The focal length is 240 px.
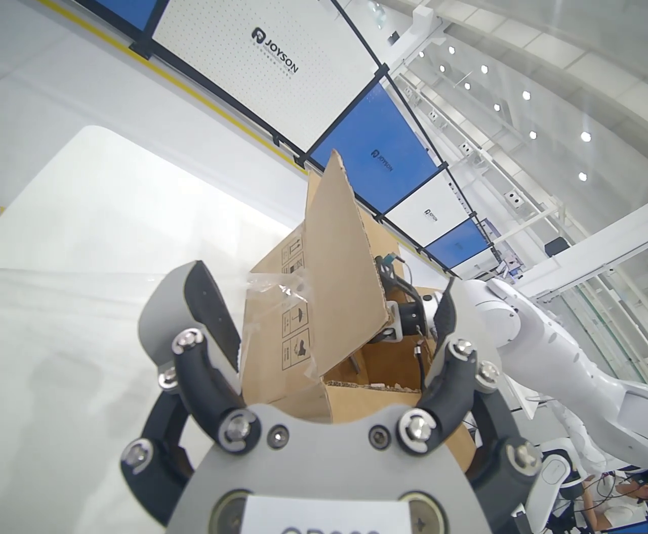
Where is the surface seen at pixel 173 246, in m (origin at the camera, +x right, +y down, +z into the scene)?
(-0.243, -0.032, 0.367)

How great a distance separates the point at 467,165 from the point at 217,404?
7.868 meters

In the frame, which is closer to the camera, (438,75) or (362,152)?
(362,152)

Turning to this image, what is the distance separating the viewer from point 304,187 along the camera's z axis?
240.6 centimetres

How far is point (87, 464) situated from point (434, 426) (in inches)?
11.98

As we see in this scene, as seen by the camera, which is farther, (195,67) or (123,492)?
(195,67)

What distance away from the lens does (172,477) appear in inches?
2.49

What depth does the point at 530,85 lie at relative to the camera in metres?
5.649

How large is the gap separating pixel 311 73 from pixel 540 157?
284.04 inches

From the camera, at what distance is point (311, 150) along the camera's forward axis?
98.56 inches

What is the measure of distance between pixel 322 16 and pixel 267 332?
2300 millimetres

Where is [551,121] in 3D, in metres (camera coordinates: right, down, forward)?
(5.442, -3.612, 5.504)

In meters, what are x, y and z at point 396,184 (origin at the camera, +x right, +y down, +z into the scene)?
(0.849, -1.060, 3.090)

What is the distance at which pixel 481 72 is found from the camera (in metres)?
6.438

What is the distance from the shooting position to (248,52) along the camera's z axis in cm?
173.8

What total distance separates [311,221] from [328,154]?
2.528m

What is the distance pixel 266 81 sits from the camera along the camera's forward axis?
191.9 cm

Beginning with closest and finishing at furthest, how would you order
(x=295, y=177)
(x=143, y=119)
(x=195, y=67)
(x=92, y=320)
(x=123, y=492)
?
(x=123, y=492)
(x=92, y=320)
(x=143, y=119)
(x=195, y=67)
(x=295, y=177)

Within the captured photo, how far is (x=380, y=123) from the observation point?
239.5 cm

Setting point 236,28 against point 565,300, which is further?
point 565,300

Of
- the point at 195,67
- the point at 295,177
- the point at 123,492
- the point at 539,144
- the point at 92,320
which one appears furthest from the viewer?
the point at 539,144

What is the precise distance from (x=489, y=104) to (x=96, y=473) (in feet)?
30.743

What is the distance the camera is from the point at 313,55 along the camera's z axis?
6.005 ft
